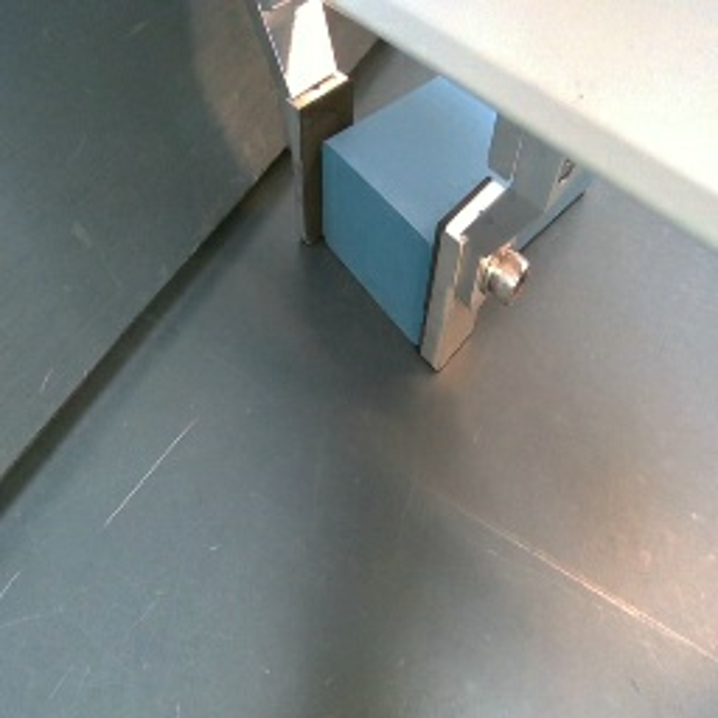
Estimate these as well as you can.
Input: In terms of distance to the camera, which is greater: pixel 492,618 or pixel 534,79?
Output: pixel 492,618
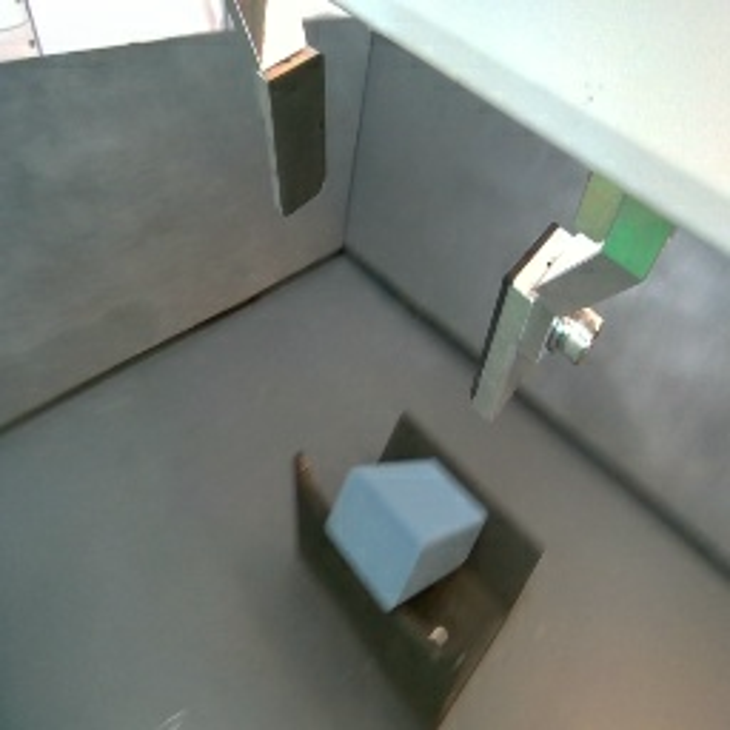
Input: In terms of distance to the camera, which is greater: pixel 69,326 or pixel 124,523?
Output: pixel 69,326
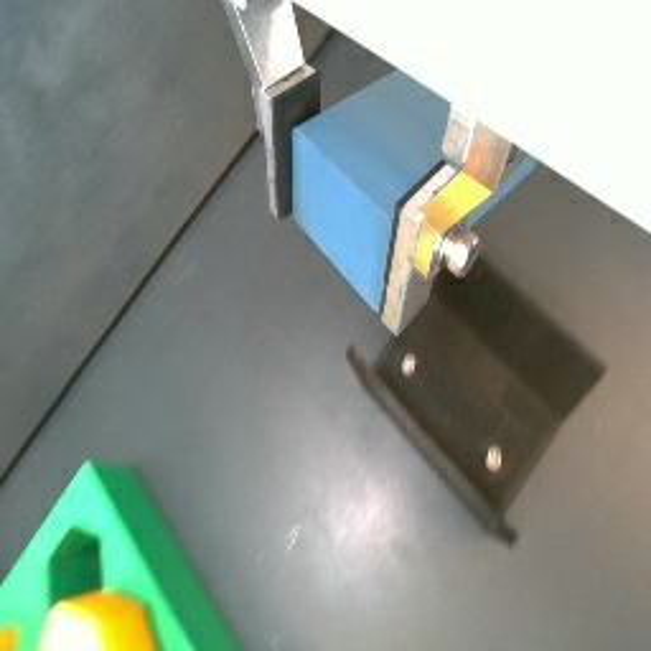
Input: In terms of distance to the camera, which is greater: pixel 130,619 or pixel 494,110?
Output: pixel 130,619
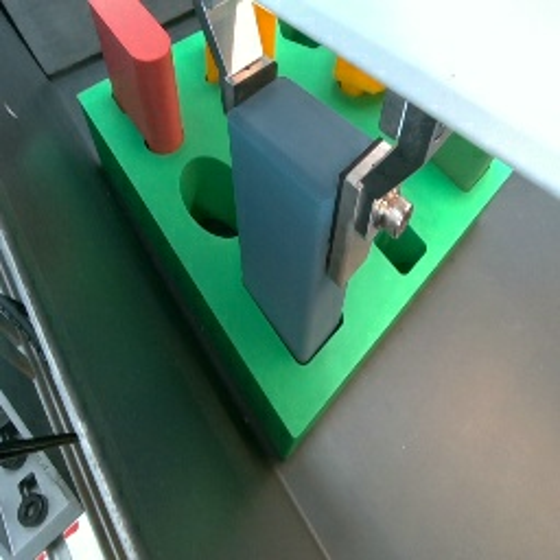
Input: In terms of distance to the camera, which is greater: pixel 99,348 or pixel 206,204?
Output: pixel 206,204
